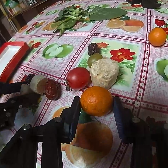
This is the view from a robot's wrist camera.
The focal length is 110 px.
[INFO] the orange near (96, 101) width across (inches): 1.3
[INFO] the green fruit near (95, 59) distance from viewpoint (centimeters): 15.4
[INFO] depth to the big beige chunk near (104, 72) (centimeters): 12.8
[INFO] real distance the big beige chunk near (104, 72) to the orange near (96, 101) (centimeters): 4.0
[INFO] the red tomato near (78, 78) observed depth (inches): 5.3
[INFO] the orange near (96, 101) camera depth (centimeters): 9.8
